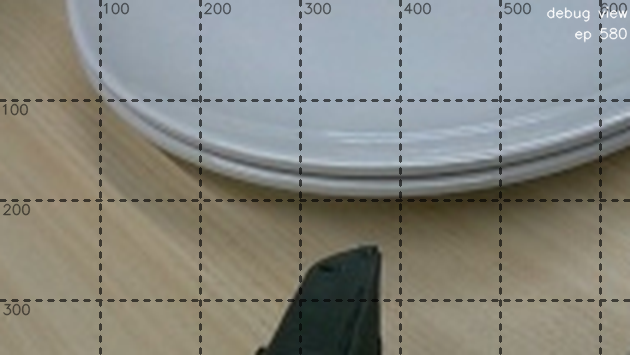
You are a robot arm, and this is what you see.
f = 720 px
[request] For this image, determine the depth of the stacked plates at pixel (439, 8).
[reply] Approximately 21.1cm
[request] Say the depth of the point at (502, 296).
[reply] Approximately 14.8cm
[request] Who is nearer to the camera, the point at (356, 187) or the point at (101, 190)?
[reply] The point at (356, 187)
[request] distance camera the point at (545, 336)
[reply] Approximately 14.0cm
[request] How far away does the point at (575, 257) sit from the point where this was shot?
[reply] Approximately 15.0cm
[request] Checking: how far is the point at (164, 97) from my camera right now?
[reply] Approximately 18.4cm
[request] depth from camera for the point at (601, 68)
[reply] Approximately 17.5cm
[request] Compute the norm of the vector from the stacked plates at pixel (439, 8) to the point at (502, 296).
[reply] Approximately 9.7cm
